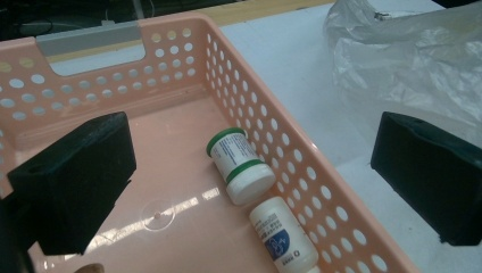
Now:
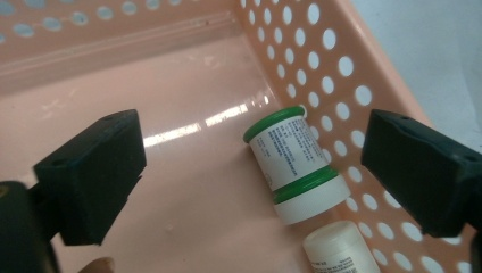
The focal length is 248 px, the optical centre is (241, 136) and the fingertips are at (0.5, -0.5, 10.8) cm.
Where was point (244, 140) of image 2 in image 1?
[208, 154]
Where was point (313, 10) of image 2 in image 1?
[236, 73]
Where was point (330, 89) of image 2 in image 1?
[252, 113]
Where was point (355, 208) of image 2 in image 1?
[282, 188]
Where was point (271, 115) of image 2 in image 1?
[220, 133]
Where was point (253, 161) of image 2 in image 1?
[216, 171]
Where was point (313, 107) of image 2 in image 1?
[249, 128]
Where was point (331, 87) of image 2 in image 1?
[252, 111]
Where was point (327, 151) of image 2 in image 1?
[261, 154]
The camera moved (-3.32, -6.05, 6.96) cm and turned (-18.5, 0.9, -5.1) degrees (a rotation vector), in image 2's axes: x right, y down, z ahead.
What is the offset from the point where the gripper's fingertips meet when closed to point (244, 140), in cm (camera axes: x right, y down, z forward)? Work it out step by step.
Match in image 1: (208, 154)
Lens distortion: small
Corrected for the turn = (208, 154) rotated by (18.5, -0.9, 5.1) degrees = (205, 69)
Parallax in y = 69 − 140 = -71 px
Pixels from centre = 69 − 136 = -67 px
Depth = (focal length × move down − pixels from centre × move ahead) ÷ parallax = (248 × (-6.05) − (-67) × 6.96) ÷ (-71) = (-1500.4 − (-466.32)) ÷ (-71) = -1034.08 ÷ (-71) = 14.6 cm
Right of the camera = (x − centre x) × depth ÷ focal length = (244 − 241) × 14.6 ÷ 248 = 0.2 cm
Down from the camera = (y − centre y) × depth ÷ focal length = (140 − 136) × 14.6 ÷ 248 = 0.2 cm
Offset = (right, down, depth) − fingertips = (0.2, 0.2, 14.6) − (0.5, -0.5, 10.8) = (-0.3, 0.7, 3.8) cm
Between the fingers? no
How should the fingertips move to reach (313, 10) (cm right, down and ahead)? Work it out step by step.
Match in image 1: (236, 73)
Lens distortion: small
Corrected for the turn = (236, 73) rotated by (18.5, -0.9, 5.1) degrees = (241, -24)
Parallax in x = 241 − 313 = -72 px
Pixels from centre = 241 − 241 = 0 px
Depth = (focal length × move right − pixels from centre × move ahead) ÷ parallax = (248 × (-3.32) − 0 × 6.96) ÷ (-72) = (-823.36 − 0) ÷ (-72) = -823.36 ÷ (-72) = 11.4 cm
Right of the camera = (x − centre x) × depth ÷ focal length = (313 − 241) × 11.4 ÷ 248 = 3.3 cm
Down from the camera = (y − centre y) × depth ÷ focal length = (10 − 136) × 11.4 ÷ 248 = -5.8 cm
Offset = (right, down, depth) − fingertips = (3.3, -5.8, 11.4) − (0.5, -0.5, 10.8) = (2.8, -5.3, 0.6) cm
Between the fingers? no
